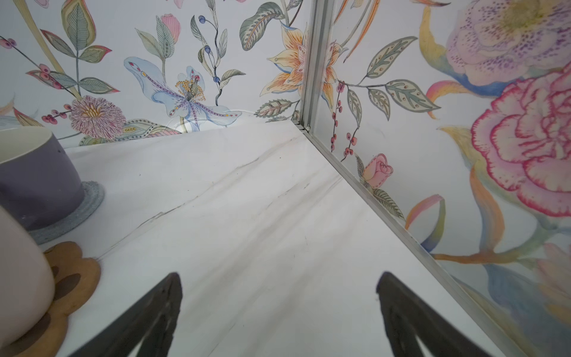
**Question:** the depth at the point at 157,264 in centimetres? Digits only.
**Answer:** 22

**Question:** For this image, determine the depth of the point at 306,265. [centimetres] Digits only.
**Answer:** 23

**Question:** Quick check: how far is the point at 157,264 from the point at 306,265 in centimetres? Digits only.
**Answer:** 16

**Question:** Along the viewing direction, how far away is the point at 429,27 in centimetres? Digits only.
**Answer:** 25

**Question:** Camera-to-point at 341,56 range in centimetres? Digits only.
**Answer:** 41

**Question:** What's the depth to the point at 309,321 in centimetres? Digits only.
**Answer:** 18

